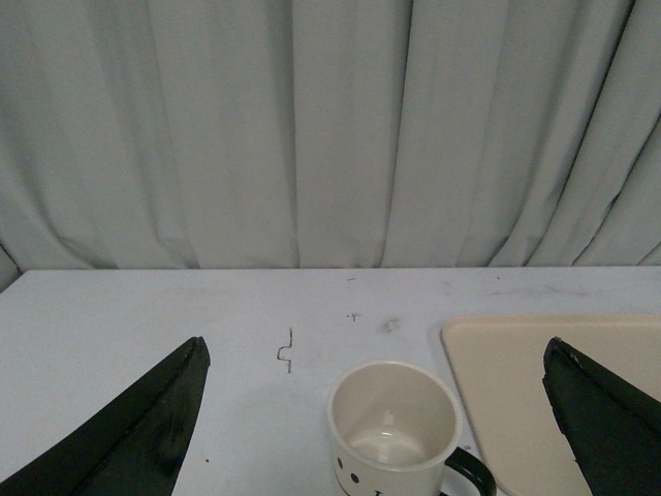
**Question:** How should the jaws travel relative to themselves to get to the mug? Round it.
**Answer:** Right by 2 in, down by 10 in, forward by 7 in.

